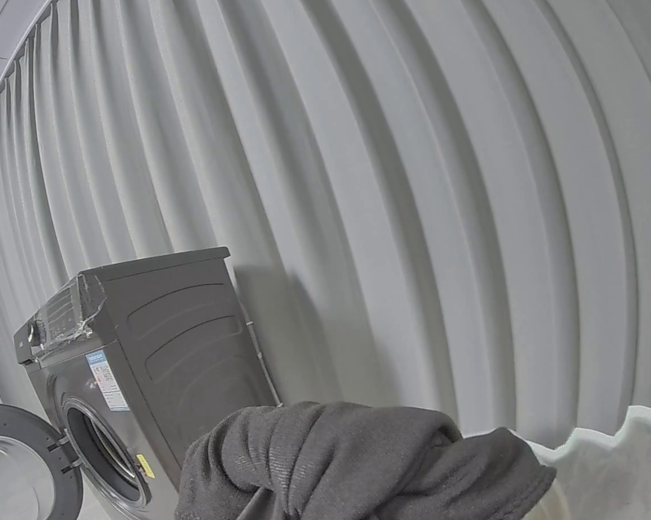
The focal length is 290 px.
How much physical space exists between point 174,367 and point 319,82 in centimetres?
78.9

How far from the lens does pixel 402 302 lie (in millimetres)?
772

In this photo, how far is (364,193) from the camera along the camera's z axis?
781 millimetres

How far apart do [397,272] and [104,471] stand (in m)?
0.994

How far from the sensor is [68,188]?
112.5 cm

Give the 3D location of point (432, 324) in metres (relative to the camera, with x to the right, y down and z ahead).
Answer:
(0.291, 0.167, 0.766)

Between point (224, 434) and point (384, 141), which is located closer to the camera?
point (224, 434)

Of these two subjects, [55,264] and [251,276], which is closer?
[251,276]

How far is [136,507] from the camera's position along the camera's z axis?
468 mm

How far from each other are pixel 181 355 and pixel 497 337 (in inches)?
30.24

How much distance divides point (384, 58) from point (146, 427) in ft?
3.203

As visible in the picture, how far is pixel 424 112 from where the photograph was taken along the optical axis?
707mm

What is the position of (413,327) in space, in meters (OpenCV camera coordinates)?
(0.239, 0.173, 0.763)

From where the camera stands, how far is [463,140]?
0.694 meters

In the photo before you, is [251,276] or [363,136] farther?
[251,276]

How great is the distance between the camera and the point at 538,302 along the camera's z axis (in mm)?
669

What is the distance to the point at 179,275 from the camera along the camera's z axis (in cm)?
58.3

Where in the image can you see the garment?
(356, 470)
